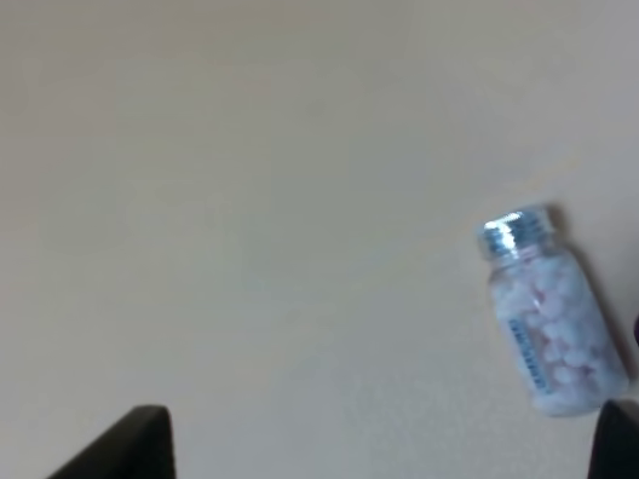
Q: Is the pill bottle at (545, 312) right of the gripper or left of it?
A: right
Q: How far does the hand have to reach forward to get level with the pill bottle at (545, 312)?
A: about 15.8 centimetres
